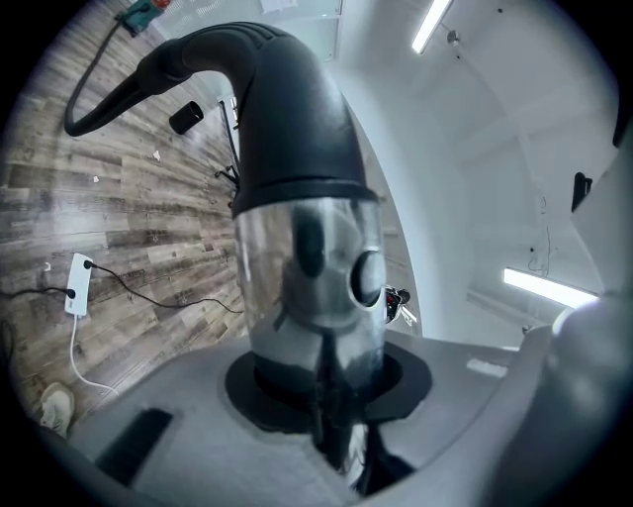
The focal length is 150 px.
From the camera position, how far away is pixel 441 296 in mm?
2498

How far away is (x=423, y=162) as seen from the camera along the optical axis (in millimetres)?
2016

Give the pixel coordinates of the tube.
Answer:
(311, 288)

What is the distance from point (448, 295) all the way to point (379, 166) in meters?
2.872

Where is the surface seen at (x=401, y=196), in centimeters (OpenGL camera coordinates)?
(127.5, 88.1, -215.0)

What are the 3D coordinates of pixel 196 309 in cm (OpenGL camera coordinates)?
(-76.8, -35.7, -72.8)

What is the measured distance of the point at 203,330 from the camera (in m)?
0.714

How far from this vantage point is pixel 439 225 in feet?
7.306

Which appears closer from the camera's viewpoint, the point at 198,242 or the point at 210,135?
the point at 198,242

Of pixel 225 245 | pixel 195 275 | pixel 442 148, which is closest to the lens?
pixel 195 275

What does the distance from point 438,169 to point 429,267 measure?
1769 mm

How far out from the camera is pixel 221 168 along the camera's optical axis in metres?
1.481

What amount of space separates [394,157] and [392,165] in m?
0.147

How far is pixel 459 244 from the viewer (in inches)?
89.31

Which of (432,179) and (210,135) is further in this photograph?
(432,179)

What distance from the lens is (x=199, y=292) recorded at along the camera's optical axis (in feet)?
2.627

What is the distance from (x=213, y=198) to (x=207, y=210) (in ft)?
0.676

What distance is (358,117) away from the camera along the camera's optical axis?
6.188 feet
